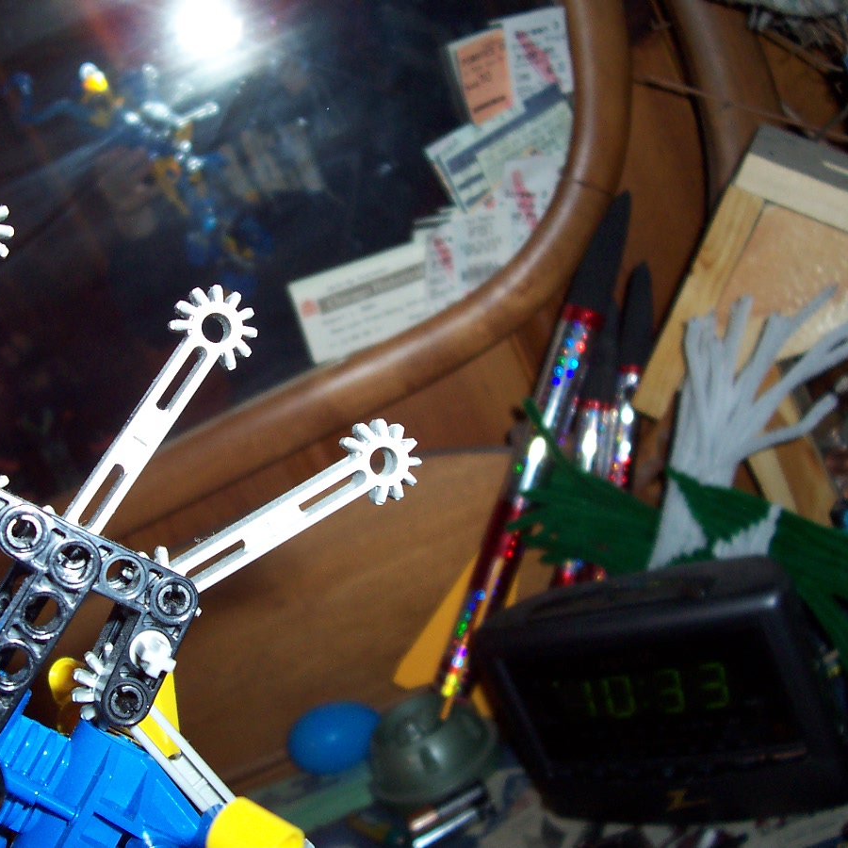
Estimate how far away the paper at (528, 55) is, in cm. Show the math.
Opposite edges: (552, 6), (568, 95)
Physical span ~ 5.1 cm
Span in pixels = sqrt((568 - 552)**2 + (95 - 6)**2) = 90 px
Focal length ~ 1210 px
Depth = focal length * physical span / span in pixels = 1210 * 5.1 / 90 = 68.6 cm
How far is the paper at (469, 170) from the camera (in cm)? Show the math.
Opposite edges: (430, 163), (524, 107)
Physical span ~ 6.3 cm
Span in pixels = sqrt((524 - 430)**2 + (163 - 107)**2) = 109 px
Depth = focal length * physical span / span in pixels = 1210 * 6.3 / 109 = 69.9 cm
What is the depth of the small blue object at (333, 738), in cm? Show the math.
Opposite edges: (287, 738), (370, 738)
Physical span ~ 5.2 cm
Span in pixels = 370 - 287 = 83 px
Depth = focal length * physical span / span in pixels = 1210 * 5.2 / 83 = 75.8 cm
